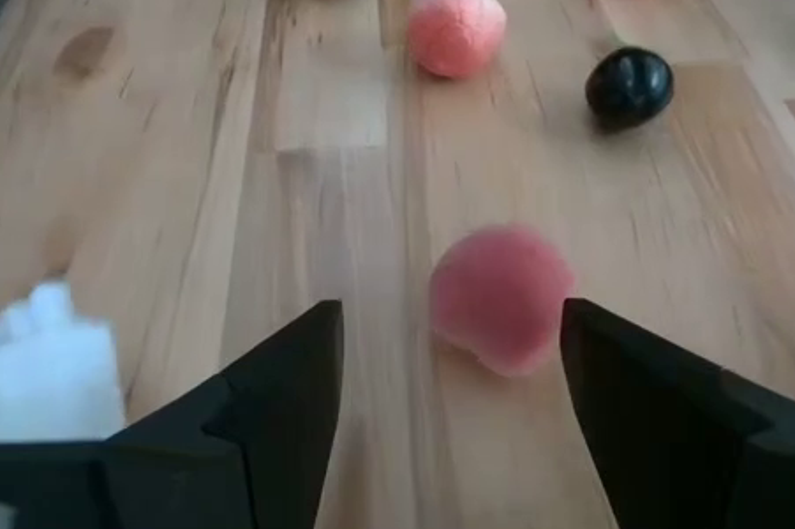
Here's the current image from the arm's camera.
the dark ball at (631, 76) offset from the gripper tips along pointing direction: 8 cm.
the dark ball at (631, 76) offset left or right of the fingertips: Right by 6 cm.
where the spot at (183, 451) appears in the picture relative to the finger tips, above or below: Below.
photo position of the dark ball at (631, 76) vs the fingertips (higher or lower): Higher.
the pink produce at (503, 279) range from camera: 12 cm.
